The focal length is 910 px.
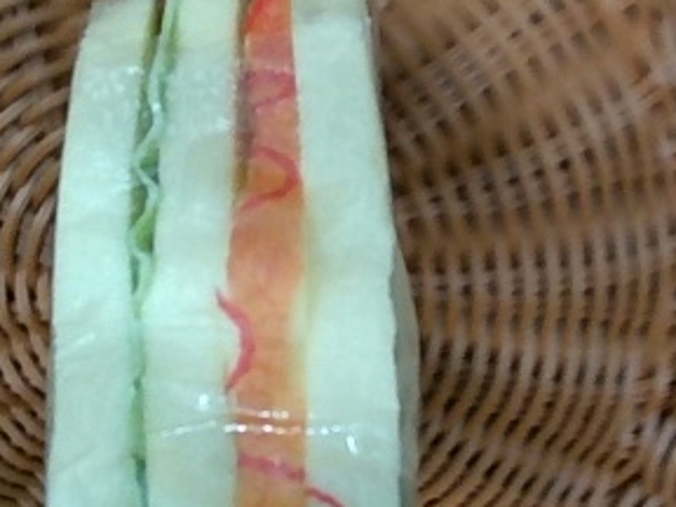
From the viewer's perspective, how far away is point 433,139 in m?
0.181

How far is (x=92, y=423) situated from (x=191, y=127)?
43mm

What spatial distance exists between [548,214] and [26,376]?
11.8cm

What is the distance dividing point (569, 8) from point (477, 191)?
39 millimetres

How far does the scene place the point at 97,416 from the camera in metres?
0.121

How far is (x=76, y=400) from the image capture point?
0.401 ft

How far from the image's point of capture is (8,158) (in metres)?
0.186

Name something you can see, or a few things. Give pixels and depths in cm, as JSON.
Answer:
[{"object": "sandwich", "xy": [228, 360], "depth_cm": 12.0}]

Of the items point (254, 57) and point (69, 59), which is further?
point (69, 59)

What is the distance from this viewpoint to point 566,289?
189 mm

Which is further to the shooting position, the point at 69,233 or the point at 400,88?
the point at 400,88

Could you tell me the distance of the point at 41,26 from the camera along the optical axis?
178mm

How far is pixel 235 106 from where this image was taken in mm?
131

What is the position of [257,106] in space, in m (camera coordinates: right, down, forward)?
(-0.012, -0.021, 0.131)

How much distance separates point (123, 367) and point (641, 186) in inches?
4.38

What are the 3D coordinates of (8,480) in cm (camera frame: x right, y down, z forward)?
(-7.7, 5.3, 21.2)

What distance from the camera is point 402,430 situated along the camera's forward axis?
0.122 m

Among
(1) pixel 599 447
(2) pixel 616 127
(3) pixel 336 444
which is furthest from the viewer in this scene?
(1) pixel 599 447
